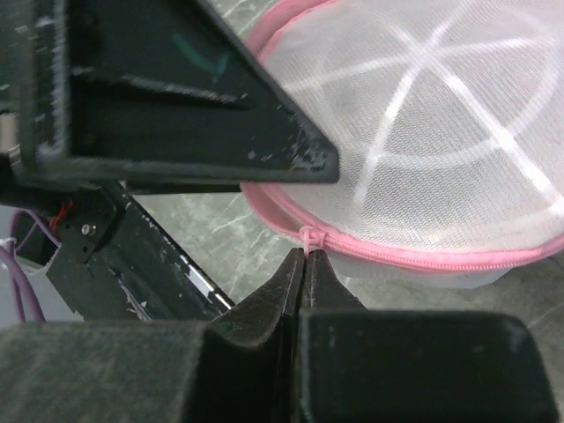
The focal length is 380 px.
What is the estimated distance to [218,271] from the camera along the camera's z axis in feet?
1.077

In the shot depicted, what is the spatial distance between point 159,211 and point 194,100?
0.907ft

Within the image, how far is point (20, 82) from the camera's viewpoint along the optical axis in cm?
9.4

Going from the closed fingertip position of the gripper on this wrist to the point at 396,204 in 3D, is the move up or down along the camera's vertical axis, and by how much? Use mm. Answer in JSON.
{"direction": "up", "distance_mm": 21}

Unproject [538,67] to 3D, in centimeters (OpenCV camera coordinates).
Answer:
(9.5, -5.4, 13.1)

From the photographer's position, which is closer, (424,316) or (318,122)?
(424,316)

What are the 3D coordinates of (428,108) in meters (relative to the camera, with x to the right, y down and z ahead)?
(0.056, -0.039, 0.141)

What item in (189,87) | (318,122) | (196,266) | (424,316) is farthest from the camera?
(196,266)

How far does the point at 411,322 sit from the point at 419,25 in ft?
0.499

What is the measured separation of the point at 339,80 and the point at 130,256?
297 millimetres

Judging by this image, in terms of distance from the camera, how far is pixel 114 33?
10.7 centimetres

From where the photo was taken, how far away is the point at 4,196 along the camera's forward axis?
1.271 feet

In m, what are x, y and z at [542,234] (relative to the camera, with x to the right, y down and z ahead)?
(0.093, 0.008, 0.127)

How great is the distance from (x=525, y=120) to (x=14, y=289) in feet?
1.667

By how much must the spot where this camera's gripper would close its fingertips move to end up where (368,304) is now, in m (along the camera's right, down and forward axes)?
(0.050, 0.046, 0.112)

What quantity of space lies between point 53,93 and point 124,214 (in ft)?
1.043

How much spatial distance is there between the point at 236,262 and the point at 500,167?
9.04 inches

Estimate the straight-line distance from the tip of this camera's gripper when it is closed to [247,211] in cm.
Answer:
18.1

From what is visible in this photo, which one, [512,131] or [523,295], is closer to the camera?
[512,131]

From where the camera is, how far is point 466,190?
0.443 ft

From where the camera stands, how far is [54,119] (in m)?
0.095

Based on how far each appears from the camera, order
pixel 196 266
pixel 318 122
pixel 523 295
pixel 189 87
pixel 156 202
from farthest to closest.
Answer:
1. pixel 156 202
2. pixel 196 266
3. pixel 523 295
4. pixel 318 122
5. pixel 189 87

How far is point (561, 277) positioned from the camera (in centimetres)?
20.6

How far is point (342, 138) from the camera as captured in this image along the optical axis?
146mm

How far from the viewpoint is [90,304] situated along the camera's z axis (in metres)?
0.391

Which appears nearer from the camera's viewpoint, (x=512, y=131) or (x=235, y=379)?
(x=235, y=379)

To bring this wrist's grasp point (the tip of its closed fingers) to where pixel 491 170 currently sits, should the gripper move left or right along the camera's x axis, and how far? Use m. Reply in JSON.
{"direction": "right", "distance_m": 0.066}
